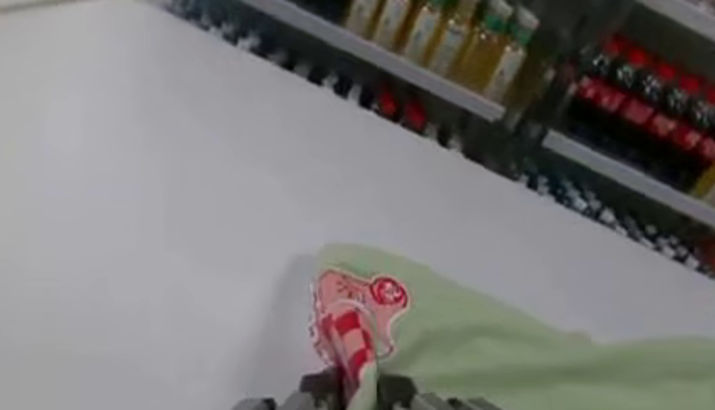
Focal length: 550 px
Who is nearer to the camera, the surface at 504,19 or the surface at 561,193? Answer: the surface at 504,19
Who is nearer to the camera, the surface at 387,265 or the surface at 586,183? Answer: the surface at 387,265
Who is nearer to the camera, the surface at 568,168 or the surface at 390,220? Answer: the surface at 390,220
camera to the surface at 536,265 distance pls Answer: 42 centimeters
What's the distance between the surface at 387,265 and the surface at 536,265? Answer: 17 centimeters
